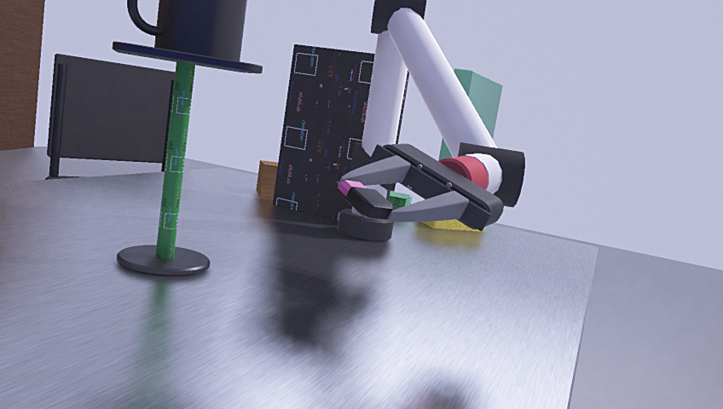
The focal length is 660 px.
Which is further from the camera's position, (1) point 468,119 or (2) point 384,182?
(1) point 468,119

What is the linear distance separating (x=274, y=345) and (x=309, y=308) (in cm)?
11.1

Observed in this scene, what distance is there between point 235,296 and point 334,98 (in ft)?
1.788

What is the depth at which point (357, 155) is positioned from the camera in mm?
999

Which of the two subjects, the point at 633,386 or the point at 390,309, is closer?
the point at 390,309

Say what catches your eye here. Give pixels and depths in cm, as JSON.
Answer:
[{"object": "box", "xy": [322, 128], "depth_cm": 113.4}, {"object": "plug", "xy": [366, 199], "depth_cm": 49.1}]

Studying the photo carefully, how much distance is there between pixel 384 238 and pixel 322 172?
0.194 metres

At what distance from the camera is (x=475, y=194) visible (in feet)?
1.997

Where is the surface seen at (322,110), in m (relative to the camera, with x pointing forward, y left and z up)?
(1.132, 0.067, 0.162)

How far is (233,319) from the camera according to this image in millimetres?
589

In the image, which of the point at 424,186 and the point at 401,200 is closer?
the point at 424,186

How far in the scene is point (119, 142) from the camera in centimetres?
223.8

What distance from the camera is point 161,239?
2.340ft

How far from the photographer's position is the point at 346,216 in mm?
1013

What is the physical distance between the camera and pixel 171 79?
7.585ft

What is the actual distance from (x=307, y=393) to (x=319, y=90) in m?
0.744

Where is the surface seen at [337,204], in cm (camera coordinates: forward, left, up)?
(113.1, 4.2, 0.1)

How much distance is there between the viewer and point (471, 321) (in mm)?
690
